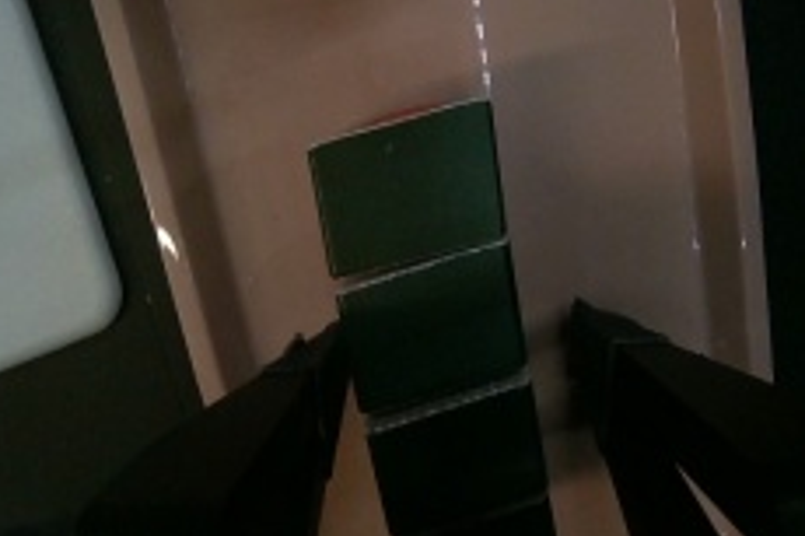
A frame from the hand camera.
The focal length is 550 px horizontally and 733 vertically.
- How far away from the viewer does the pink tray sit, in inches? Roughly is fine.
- 5 inches
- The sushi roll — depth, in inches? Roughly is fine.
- 5 inches
